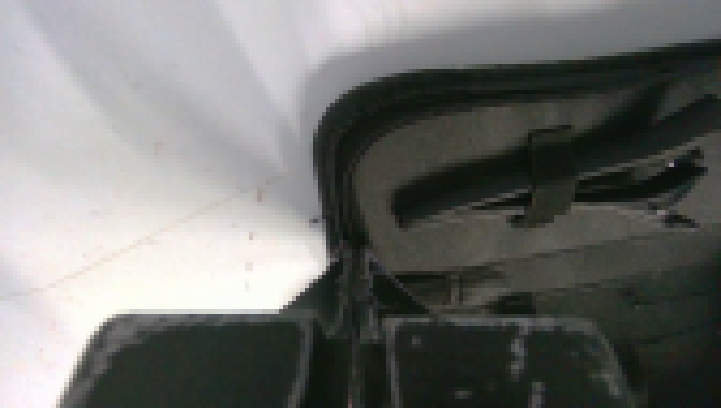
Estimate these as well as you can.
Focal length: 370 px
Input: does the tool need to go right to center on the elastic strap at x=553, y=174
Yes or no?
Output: yes
